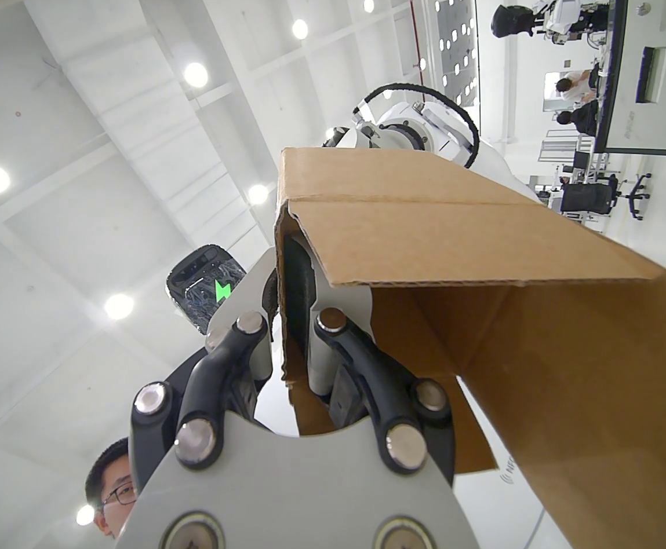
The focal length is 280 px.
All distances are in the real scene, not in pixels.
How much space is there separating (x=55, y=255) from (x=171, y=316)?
4.796ft

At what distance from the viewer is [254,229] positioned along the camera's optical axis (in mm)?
4193

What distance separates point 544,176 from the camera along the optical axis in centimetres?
741.4

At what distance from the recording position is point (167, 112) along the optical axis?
2.908 meters

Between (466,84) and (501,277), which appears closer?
(501,277)

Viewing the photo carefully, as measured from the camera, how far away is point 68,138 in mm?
2482

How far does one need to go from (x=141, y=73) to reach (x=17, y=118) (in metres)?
1.288

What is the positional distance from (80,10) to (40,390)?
4.041m

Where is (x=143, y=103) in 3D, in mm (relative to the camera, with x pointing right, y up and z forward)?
(-2113, 1893, 2716)

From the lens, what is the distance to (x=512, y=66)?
671.1 cm

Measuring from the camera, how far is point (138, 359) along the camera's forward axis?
3.420 m

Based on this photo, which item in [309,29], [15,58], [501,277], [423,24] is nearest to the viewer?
[501,277]

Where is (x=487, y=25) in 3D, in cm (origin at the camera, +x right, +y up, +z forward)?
(377.4, 599.6, 622.5)

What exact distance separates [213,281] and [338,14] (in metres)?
6.737

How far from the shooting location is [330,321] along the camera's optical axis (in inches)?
3.50

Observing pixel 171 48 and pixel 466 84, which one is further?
pixel 466 84

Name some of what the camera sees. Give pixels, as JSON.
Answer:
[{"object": "carton", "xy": [470, 236]}]

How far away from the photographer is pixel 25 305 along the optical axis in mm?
2469
